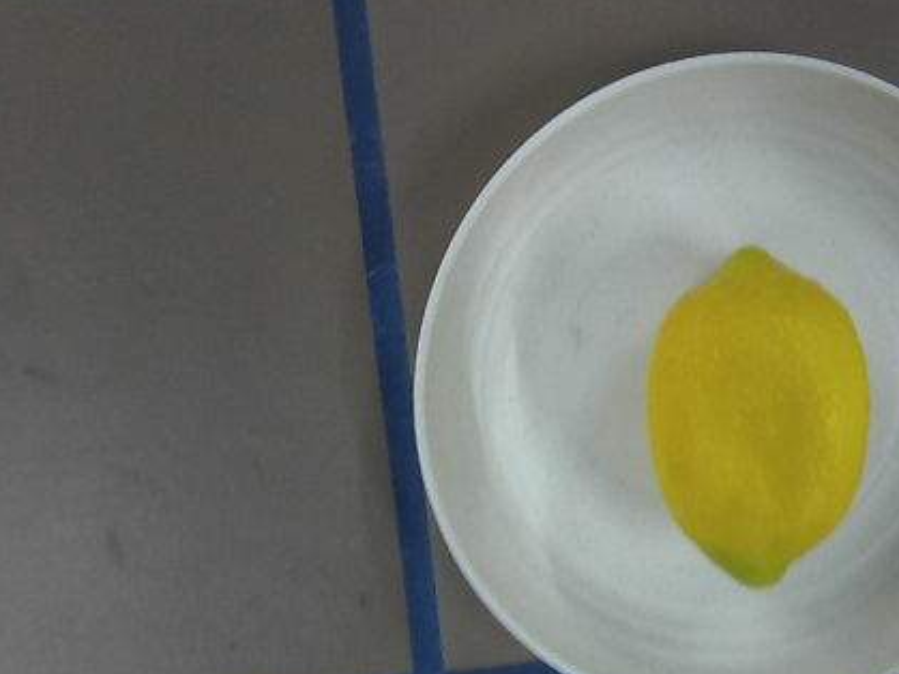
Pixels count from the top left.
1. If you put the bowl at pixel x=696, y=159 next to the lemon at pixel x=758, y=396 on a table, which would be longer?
bowl
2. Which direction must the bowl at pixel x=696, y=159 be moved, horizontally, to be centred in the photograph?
left
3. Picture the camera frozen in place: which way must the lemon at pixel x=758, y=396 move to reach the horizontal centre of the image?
left
